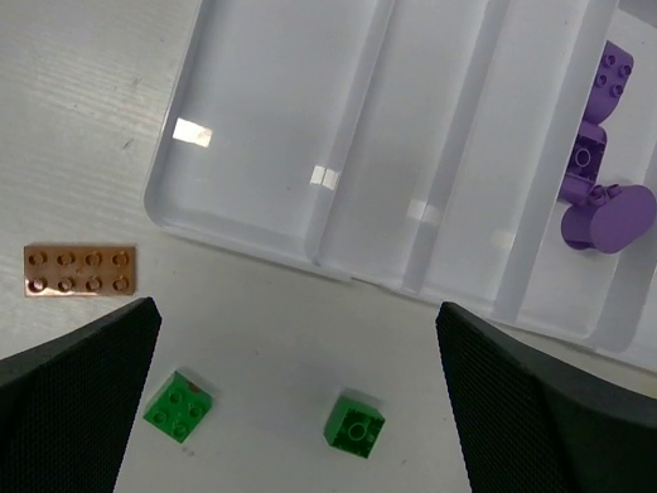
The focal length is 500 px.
If you reflected this image in a mirror held along its side edge, would the reflection show the purple brick seen at [614, 69] to the right or left of the small green block seen at [180, 405]? Left.
From the camera's angle, does the small green block seen at [180, 405] head right if it's pushed at the purple brick seen at [614, 69]? Yes.
